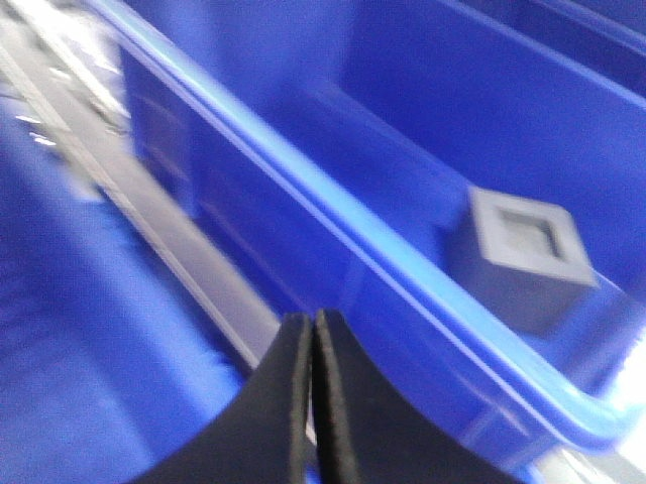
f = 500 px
Comparing how far the surface at [217, 391] and the surface at [360, 451] are from the camera, the nearer is the surface at [360, 451].
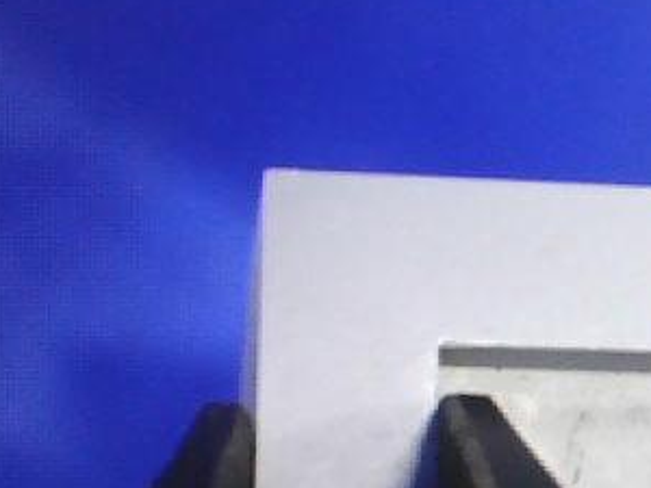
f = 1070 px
Comparing how far the surface at [105, 116] and the surface at [550, 111] are from the camera, the nearer is the surface at [550, 111].
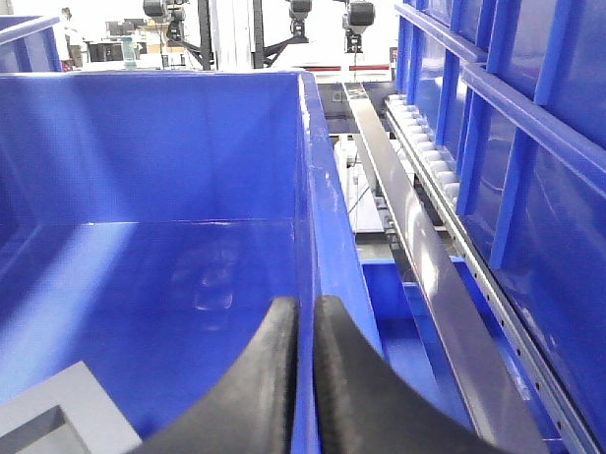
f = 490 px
Comparing how far the surface at [278, 406] and the surface at [472, 39] are from the camera, the nearer is the surface at [278, 406].
